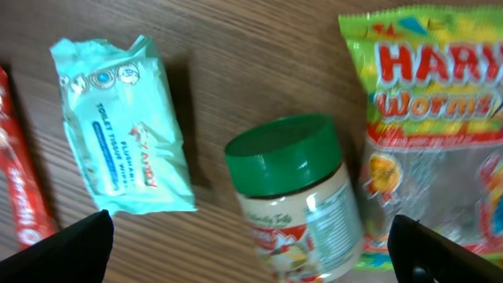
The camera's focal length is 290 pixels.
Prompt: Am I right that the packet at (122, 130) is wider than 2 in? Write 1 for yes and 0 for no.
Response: 1

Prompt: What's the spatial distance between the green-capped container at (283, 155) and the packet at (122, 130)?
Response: 4.3 in.

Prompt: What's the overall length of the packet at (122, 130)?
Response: 4.6 in.

